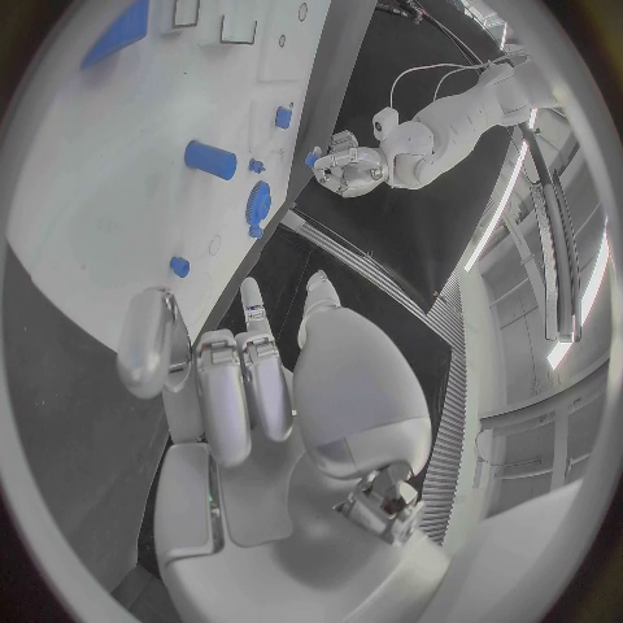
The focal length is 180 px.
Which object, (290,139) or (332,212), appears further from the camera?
(332,212)

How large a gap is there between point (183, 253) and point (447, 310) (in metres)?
1.653

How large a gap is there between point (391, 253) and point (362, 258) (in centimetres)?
18.5

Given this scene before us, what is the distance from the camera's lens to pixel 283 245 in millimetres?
974

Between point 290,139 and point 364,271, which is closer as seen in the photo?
point 290,139

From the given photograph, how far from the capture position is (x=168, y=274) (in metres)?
0.125

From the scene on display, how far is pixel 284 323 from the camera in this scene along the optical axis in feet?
2.769

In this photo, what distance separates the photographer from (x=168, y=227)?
0.105 metres

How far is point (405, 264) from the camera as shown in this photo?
96.8 centimetres

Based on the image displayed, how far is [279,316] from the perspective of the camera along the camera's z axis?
84.8cm

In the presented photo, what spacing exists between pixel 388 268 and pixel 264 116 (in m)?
1.034

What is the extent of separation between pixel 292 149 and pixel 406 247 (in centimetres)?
86.7

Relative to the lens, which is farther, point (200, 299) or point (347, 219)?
point (347, 219)

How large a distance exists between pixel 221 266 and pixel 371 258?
99.1 centimetres

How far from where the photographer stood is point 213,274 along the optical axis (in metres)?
0.219

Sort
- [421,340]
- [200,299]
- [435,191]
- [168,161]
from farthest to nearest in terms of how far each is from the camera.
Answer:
[421,340] > [435,191] > [200,299] > [168,161]

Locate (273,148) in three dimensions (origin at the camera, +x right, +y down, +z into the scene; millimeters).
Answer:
(-51, -204, 229)

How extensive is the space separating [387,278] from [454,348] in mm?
785

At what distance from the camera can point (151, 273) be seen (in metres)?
0.102

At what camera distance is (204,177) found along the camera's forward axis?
4.83 inches

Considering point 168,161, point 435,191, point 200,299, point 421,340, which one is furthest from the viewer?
point 421,340

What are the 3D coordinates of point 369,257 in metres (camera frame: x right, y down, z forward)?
(0.396, -0.266, 1.045)

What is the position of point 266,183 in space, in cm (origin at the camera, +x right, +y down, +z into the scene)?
(-6.2, -16.0, 24.6)
